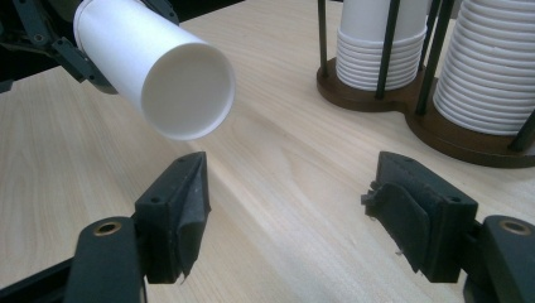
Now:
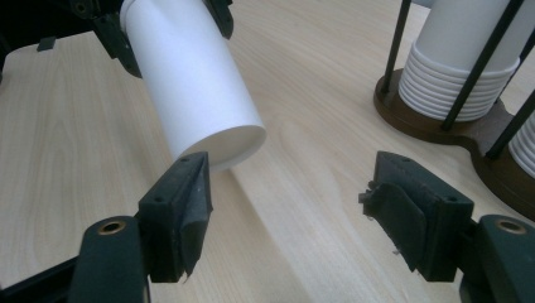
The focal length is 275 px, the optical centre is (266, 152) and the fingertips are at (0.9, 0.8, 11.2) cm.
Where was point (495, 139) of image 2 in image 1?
[418, 96]
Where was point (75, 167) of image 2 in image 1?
[36, 189]
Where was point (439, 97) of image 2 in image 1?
[368, 70]
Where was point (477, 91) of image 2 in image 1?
[396, 59]
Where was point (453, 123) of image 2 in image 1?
[384, 91]
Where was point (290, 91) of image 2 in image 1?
[241, 91]
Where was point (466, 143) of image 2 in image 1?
[399, 107]
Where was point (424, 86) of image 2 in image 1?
[354, 63]
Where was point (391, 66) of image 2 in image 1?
[324, 53]
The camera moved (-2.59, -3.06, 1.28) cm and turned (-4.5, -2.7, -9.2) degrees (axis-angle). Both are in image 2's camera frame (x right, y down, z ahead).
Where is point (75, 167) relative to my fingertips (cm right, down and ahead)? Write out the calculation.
Match in image 1: (36, 189)
Lens distortion: small
Corrected for the turn = (36, 189) rotated by (4.5, 2.7, 9.2) degrees = (57, 132)
Disparity in y = 132 - 167 = -35 px
Pixels from centre = 132 - 152 = -20 px
Depth = (focal length × move down - pixels from centre × move ahead) / disparity = (275 × (-3.06) - (-20) × 1.28) / (-35) = (-841.5 - (-25.6)) / (-35) = -815.9 / (-35) = 23.3 cm
Right of the camera ≈ -16.4 cm
Down from the camera ≈ 1.2 cm
Offset = (right, down, depth) - fingertips = (-16.4, 1.2, 23.3) - (0.9, 0.8, 11.2) = (-17.3, 0.4, 12.1) cm
Between the fingers? no
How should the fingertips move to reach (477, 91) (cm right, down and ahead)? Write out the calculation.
Match in image 1: (396, 59)
Lens distortion: small
Corrected for the turn = (396, 59) rotated by (4.5, 2.7, 9.2) degrees = (432, 56)
Disparity in x = 432 - 477 = -45 px
Pixels from centre = 432 - 266 = 166 px
Depth = (focal length × move right - pixels from centre × move ahead) / disparity = (275 × (-2.59) - 166 × 1.28) / (-45) = (-712.25 - 212.48) / (-45) = -924.73 / (-45) = 20.5 cm
Right of the camera ≈ 15.9 cm
Down from the camera ≈ -4.6 cm
Offset = (right, down, depth) - fingertips = (15.9, -4.6, 20.5) - (0.9, 0.8, 11.2) = (15.0, -5.4, 9.3) cm
Between the fingers? no
